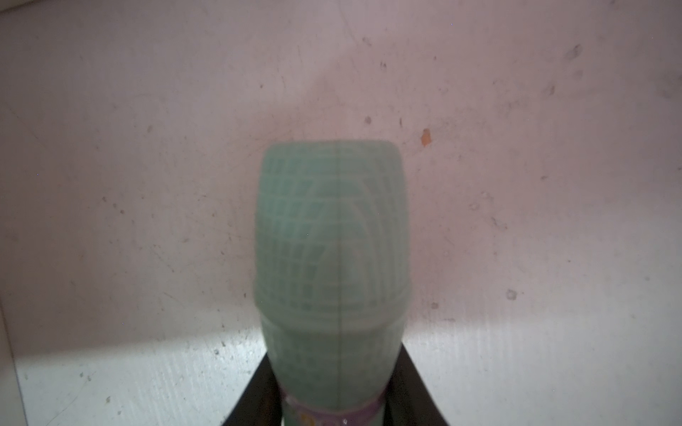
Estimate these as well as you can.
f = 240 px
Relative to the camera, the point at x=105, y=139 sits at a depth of 4.5 inches.
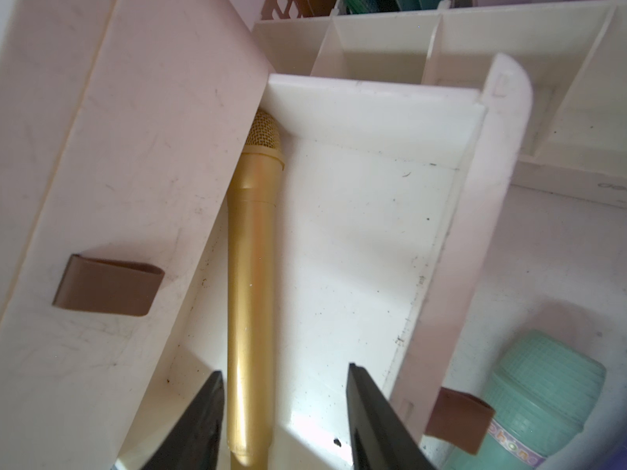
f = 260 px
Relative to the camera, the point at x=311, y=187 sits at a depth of 8.0 inches.
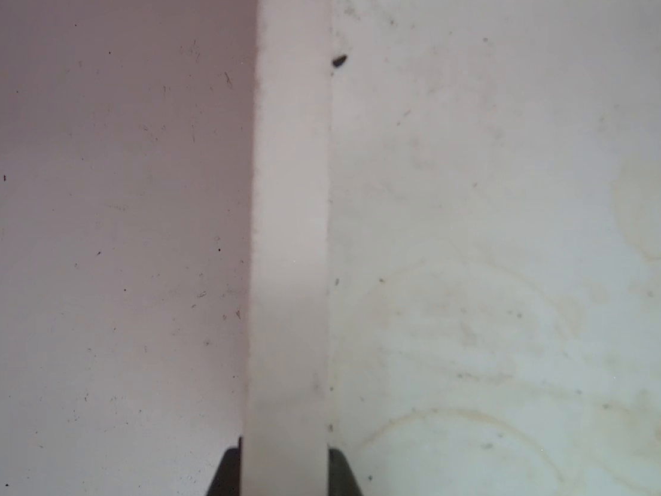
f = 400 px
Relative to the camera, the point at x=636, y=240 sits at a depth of 4.5 inches.
